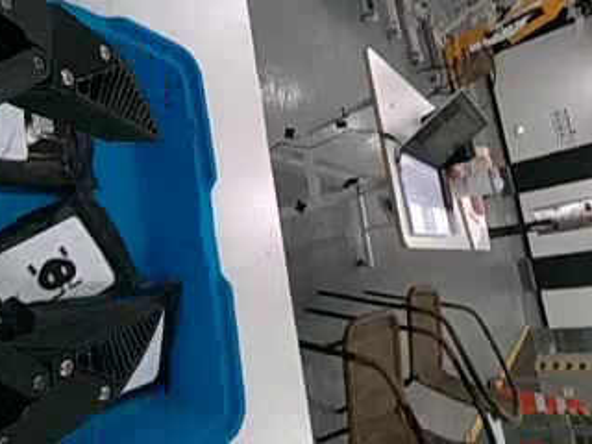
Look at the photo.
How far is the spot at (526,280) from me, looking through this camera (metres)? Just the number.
6.91
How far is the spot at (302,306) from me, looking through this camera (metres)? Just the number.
1.82
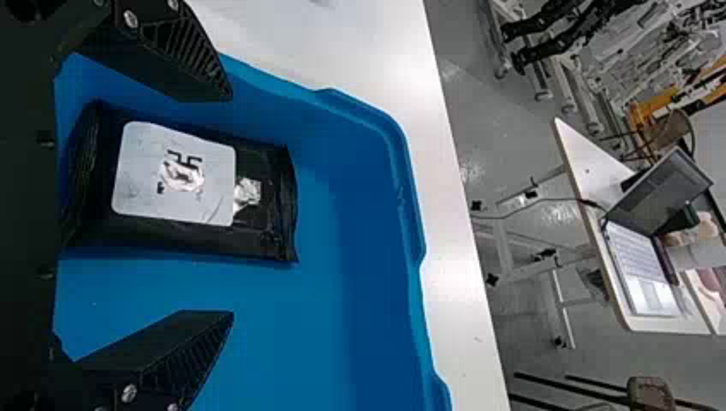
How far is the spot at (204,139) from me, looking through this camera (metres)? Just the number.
0.25
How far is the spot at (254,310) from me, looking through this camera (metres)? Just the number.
0.25
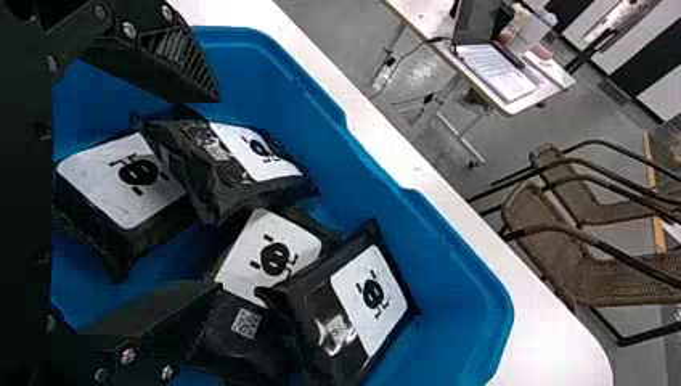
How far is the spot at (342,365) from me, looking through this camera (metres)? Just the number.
0.20
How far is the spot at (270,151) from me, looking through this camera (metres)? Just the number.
0.26
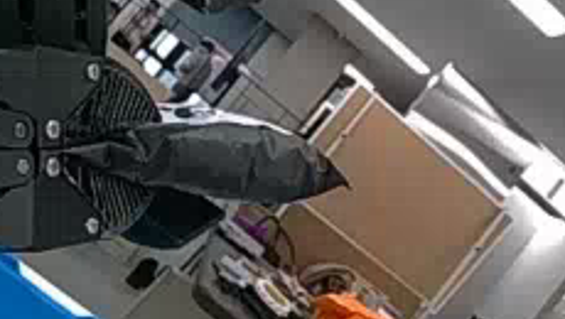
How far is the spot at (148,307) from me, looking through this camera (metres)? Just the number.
2.23
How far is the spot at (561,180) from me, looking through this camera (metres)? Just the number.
4.58
